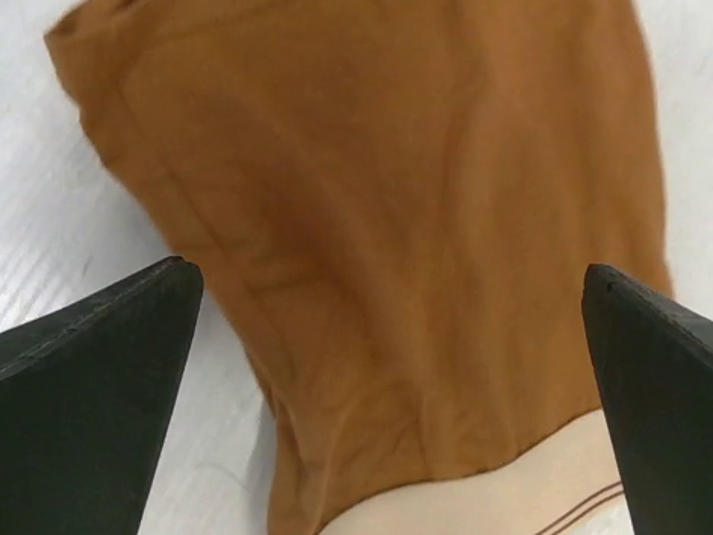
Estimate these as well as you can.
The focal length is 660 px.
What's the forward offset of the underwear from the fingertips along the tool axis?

7.6 centimeters more.

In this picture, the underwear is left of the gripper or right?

Left, no doubt.

